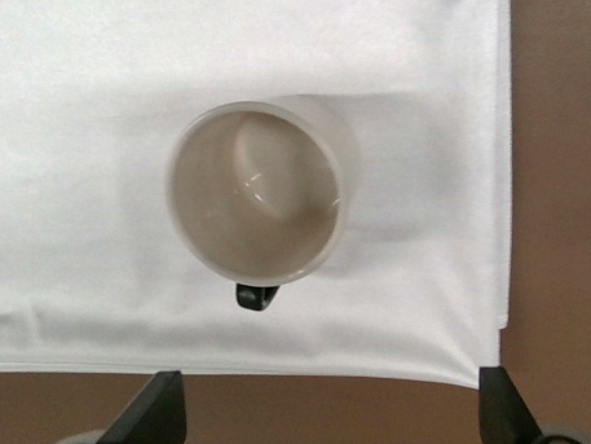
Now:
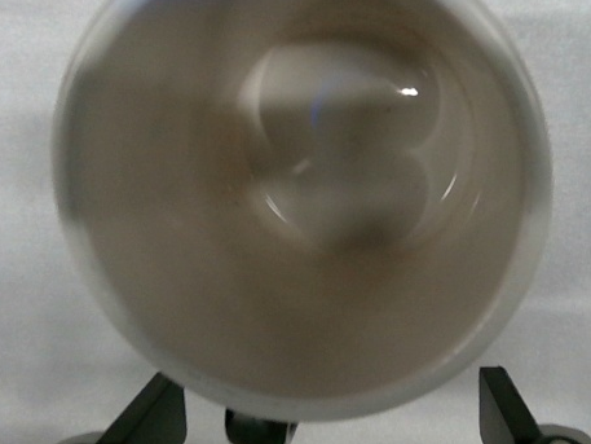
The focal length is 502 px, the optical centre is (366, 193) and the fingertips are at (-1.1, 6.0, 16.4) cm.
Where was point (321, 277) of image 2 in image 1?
[281, 230]
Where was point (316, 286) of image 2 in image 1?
[281, 235]
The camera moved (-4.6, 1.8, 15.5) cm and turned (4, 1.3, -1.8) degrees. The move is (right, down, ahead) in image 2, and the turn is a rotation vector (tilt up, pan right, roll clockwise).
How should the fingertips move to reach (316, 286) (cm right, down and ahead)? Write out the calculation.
Same point in image 1: (281, 235)
Lens distortion: small
Without the rotation = (281, 235) rotated by (-4, -1.3, 1.8) degrees = (267, 268)
Parallax in x = 267 - 316 = -49 px
Pixels from centre = 267 - 366 = -99 px
Depth = (focal length × move right - pixels from centre × move ahead) / parallax = (502 × (-4.6) - (-99) × 15.5) / (-49) = (-2309.2 - (-1534.5)) / (-49) = -774.7 / (-49) = 15.8 cm
Right of the camera = (x - centre x) × depth / focal length = (316 - 366) × 15.8 / 502 = -1.6 cm
Down from the camera = (y - centre y) × depth / focal length = (286 - 193) × 15.8 / 502 = 2.9 cm
Offset = (right, down, depth) - fingertips = (-1.6, 2.9, 15.8) - (-1.1, 6.0, 16.4) = (-0.5, -3.1, -0.6) cm
If I closed now, would that point be between the fingertips? no
